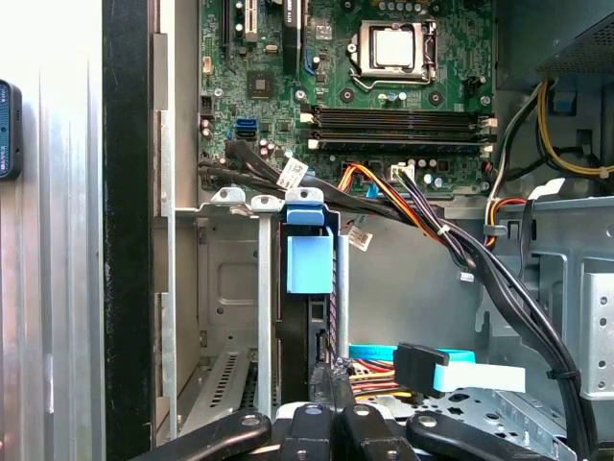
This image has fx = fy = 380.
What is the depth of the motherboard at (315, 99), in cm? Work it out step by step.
True size ≈ 24.0 cm
Edge pixels: (200, 99), (491, 99)
Apparent size = 491 − 200 = 291 px
Depth = focal length × true size ÷ apparent size = 380 × 24.0 ÷ 291 = 31.3 cm
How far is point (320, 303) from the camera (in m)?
0.178
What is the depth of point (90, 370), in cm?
32.0
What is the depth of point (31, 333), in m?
0.316
